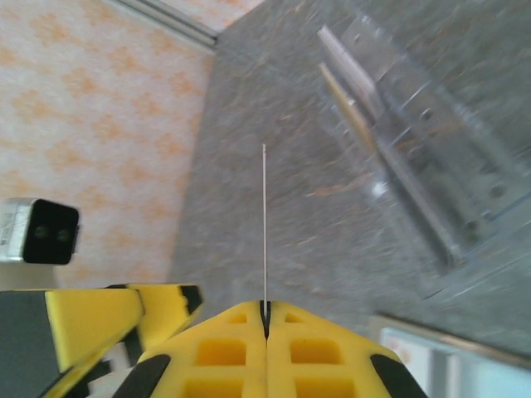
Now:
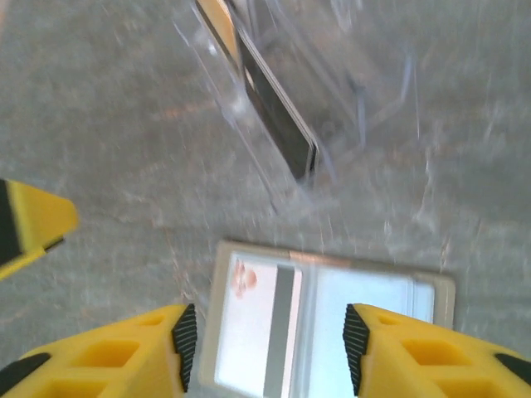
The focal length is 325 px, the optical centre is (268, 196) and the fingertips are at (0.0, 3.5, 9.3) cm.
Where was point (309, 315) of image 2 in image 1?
out of view
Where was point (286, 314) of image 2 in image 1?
out of view
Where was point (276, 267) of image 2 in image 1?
[431, 349]
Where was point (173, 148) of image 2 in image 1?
[325, 223]
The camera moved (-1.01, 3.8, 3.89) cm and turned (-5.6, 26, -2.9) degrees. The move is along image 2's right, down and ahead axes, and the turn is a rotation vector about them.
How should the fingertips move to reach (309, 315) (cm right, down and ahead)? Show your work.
Match in image 1: out of view, so can't triangulate
Estimated depth ≈ 20.8 cm
Right of the camera = (x − centre x) × depth / focal length = (309 − 268) × 20.8 / 325 = 2.6 cm
Down from the camera = (y − centre y) × depth / focal length = (315 − 196) × 20.8 / 325 = 7.6 cm
Offset = (right, down, depth) − fingertips = (2.6, 7.6, 20.8) − (0.0, 3.5, 9.3) = (2.6, 4.1, 11.5) cm
Would closing now pinch that exact spot? no
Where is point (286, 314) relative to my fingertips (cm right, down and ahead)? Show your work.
Match in image 1: out of view, so can't triangulate
Estimated depth ≈ 21.5 cm
Right of the camera = (x − centre x) × depth / focal length = (286 − 268) × 21.5 / 325 = 1.2 cm
Down from the camera = (y − centre y) × depth / focal length = (314 − 196) × 21.5 / 325 = 7.8 cm
Offset = (right, down, depth) − fingertips = (1.2, 7.8, 21.5) − (0.0, 3.5, 9.3) = (1.2, 4.3, 12.2) cm
Would closing now pinch that exact spot? no
